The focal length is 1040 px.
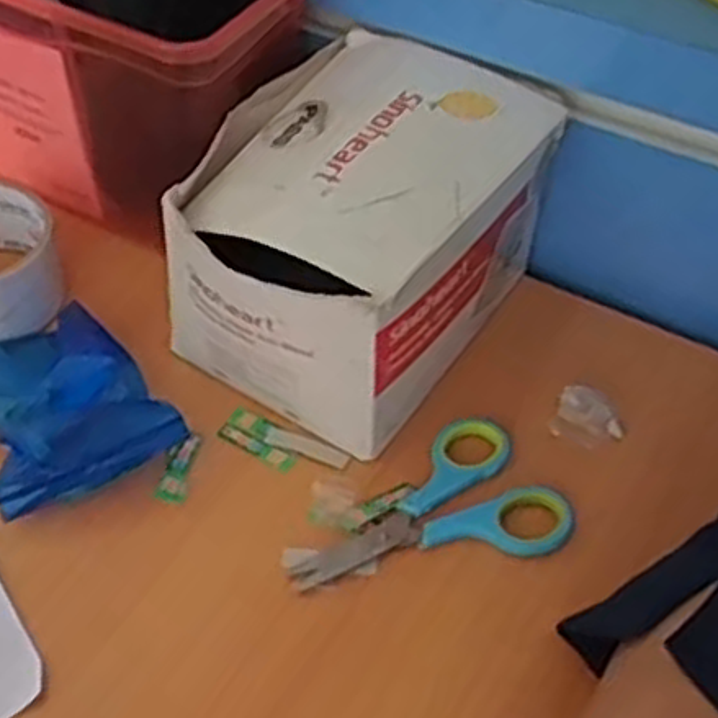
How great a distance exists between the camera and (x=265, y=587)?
16.52 inches

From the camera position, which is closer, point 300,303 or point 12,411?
point 300,303

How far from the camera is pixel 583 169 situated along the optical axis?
20.21 inches

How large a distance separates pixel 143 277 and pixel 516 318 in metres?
0.193

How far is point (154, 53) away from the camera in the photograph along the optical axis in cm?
44.3

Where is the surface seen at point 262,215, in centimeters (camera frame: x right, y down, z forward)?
(-4.0, -6.0, 42.8)

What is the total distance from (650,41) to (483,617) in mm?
251

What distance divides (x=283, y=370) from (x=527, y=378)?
0.129 m

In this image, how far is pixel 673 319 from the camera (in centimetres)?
55.7

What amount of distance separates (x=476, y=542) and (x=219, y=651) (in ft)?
0.378

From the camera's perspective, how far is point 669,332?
53.1cm

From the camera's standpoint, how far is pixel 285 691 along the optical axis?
1.299 ft

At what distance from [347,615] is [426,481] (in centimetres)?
7.4

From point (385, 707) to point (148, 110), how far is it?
291mm

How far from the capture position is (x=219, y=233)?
16.66 inches

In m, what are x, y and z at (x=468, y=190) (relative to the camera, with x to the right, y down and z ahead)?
(0.045, -0.070, 0.435)

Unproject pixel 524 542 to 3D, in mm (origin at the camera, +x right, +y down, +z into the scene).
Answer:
(68, 76, 436)

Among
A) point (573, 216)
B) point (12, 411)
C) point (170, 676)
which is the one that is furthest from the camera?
point (573, 216)

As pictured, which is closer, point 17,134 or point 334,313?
point 334,313

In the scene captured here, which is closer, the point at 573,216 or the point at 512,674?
the point at 512,674

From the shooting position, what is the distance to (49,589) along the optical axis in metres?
0.412

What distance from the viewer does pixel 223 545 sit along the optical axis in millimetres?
432

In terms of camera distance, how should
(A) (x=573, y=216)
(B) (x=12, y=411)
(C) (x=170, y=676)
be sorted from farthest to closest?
(A) (x=573, y=216)
(B) (x=12, y=411)
(C) (x=170, y=676)
